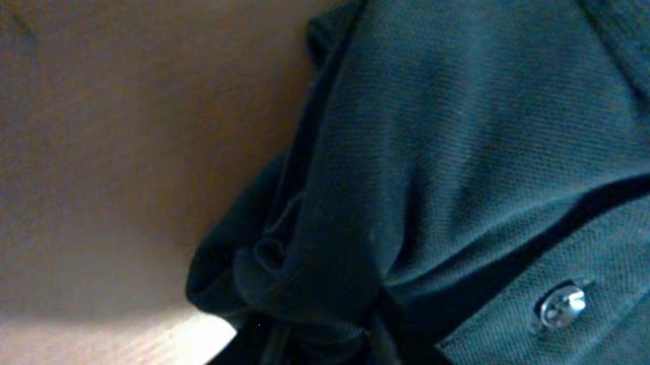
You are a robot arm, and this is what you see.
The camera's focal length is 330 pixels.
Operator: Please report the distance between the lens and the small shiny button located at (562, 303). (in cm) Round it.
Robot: approximately 11 cm
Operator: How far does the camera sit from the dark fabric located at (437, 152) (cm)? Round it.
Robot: approximately 9 cm
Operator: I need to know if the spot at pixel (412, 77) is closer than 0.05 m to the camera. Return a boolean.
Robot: false
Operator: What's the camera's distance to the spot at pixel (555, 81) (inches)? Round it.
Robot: approximately 4 in
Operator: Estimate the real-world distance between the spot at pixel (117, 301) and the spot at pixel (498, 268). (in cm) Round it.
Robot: approximately 12 cm
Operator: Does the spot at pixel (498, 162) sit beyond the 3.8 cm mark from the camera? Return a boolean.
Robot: true
